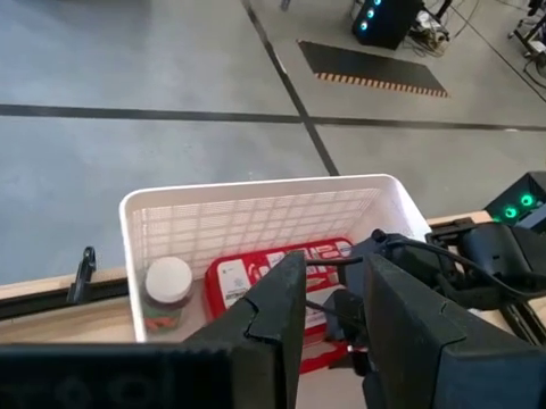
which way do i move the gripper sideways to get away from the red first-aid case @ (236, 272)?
Right.
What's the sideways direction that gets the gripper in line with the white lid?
Left.
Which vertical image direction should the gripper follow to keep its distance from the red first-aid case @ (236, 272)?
Up.
